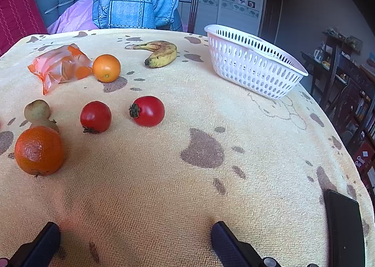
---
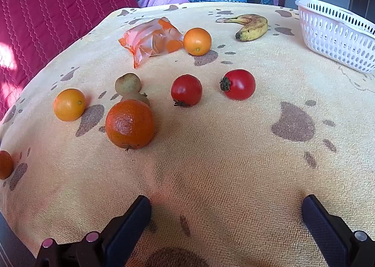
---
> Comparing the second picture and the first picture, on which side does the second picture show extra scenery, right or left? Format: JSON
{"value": "left"}
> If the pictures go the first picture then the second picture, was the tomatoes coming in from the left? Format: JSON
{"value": "yes"}
